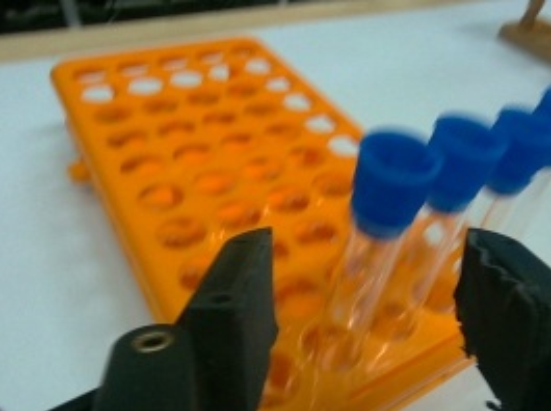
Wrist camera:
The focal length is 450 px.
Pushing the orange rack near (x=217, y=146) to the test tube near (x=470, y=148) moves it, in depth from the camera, closer
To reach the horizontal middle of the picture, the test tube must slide left.
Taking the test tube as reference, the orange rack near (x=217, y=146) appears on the left side in the photo.
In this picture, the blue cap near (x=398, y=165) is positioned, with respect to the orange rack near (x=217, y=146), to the right.
